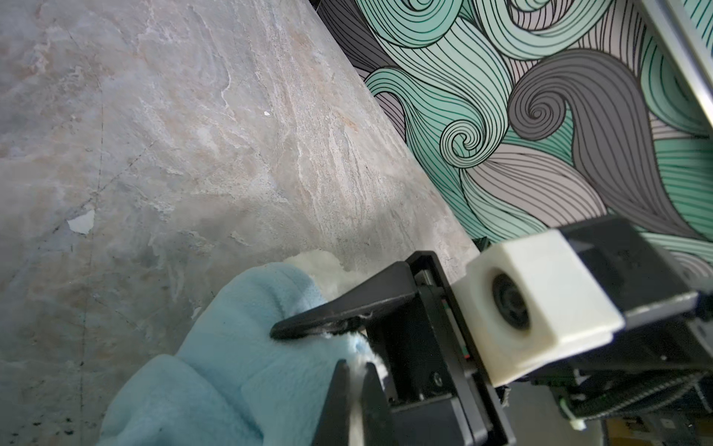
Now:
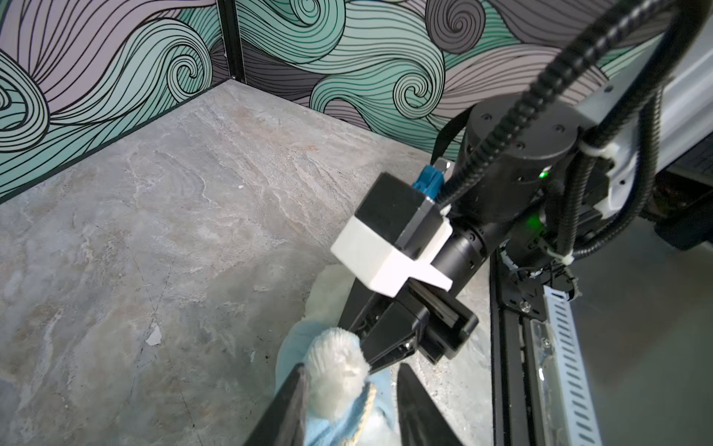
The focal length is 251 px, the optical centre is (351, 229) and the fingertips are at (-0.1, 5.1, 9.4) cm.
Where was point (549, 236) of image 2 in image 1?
[572, 389]
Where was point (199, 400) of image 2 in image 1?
[105, 334]
